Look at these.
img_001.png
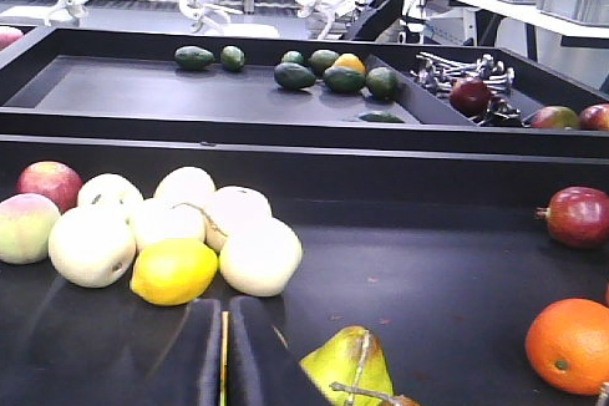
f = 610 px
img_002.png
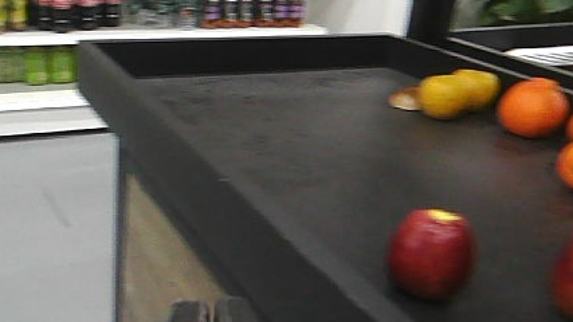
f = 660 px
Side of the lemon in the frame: right.
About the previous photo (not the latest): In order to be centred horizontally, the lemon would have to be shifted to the right.
